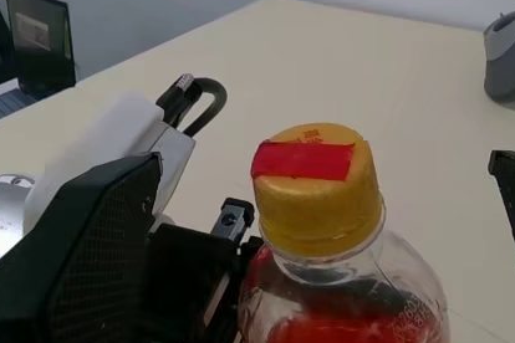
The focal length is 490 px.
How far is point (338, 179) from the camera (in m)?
0.11
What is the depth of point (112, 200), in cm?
7.6
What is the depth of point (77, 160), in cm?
15.2
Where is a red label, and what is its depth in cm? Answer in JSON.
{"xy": [279, 158], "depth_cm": 11.5}
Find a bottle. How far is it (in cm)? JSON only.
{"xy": [346, 326], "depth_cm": 12.4}
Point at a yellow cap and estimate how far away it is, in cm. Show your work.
Pixel: (310, 216)
Endpoints: (256, 202), (376, 178)
Apparent size = √((376 - 256)² + (202 - 178)²) = 122 px
True size ≈ 2.8 cm
Distance = focal length × true size / apparent size = 490 × 2.8 / 122 = 11.2 cm
